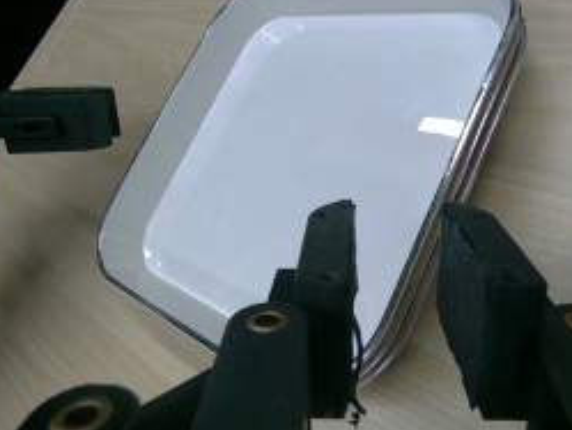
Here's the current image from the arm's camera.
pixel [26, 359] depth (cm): 27.6
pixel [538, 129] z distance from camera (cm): 15.4
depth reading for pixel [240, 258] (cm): 20.6
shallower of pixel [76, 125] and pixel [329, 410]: pixel [329, 410]
